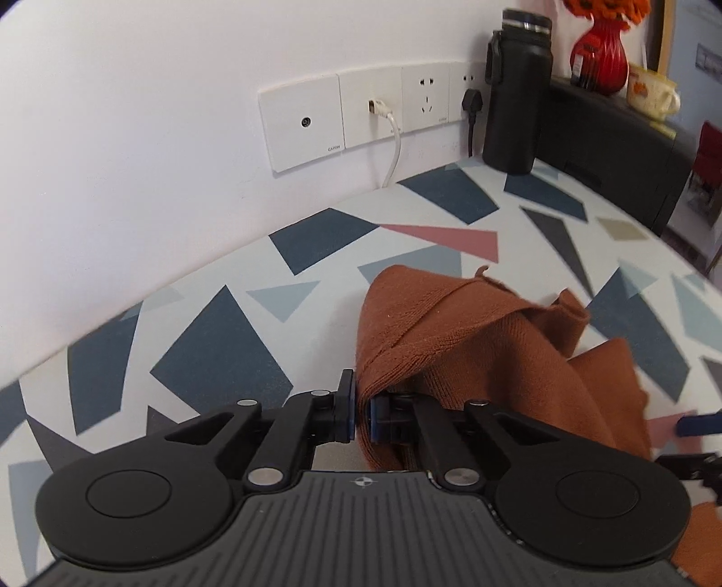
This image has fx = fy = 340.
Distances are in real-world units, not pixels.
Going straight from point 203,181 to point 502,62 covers 40.5 cm.
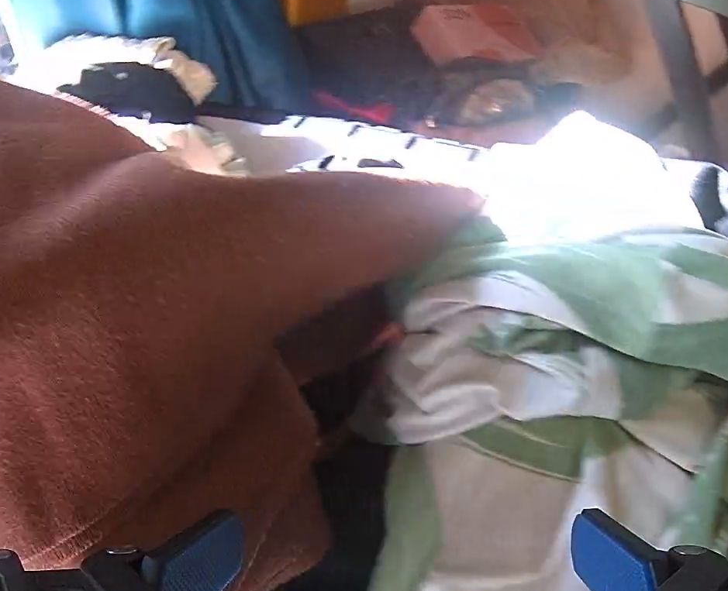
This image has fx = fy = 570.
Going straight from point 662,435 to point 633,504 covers 2.5 cm.
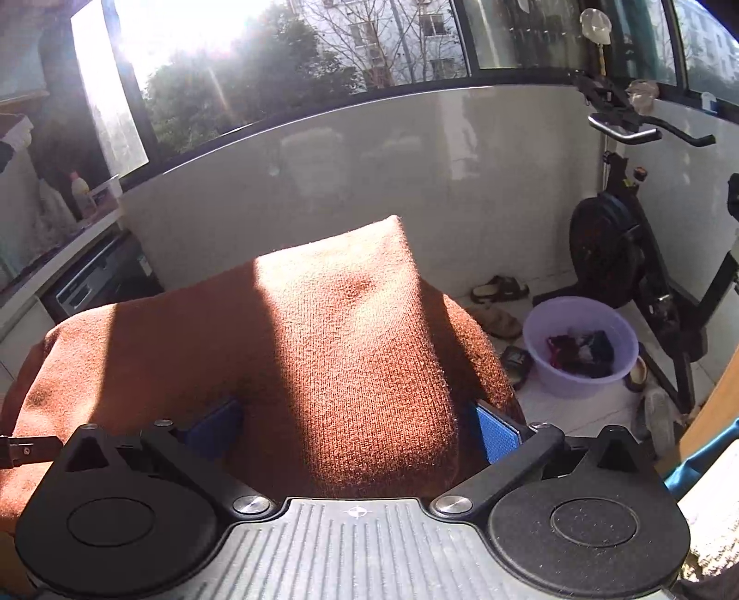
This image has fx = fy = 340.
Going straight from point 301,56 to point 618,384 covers 180.1 cm.
